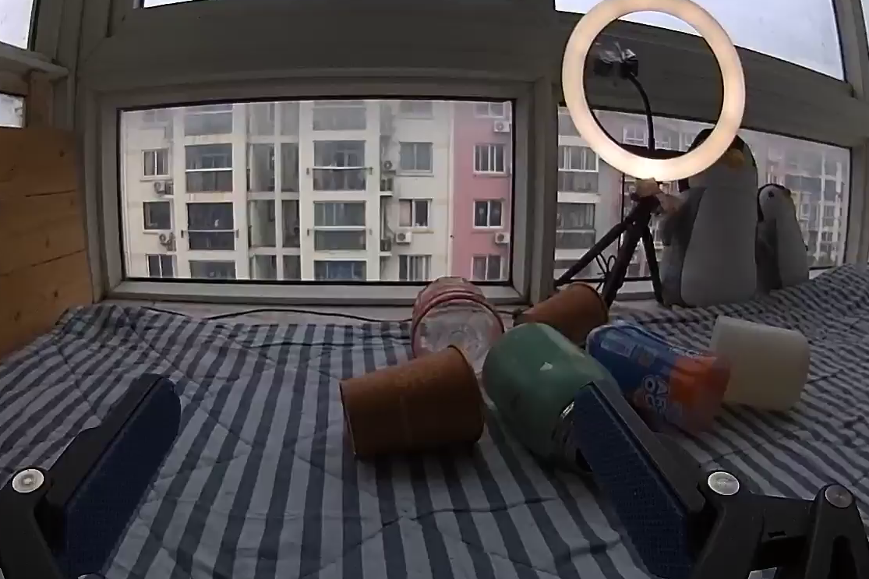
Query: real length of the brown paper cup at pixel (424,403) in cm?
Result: 8.7
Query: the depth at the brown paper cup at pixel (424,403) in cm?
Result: 29.1
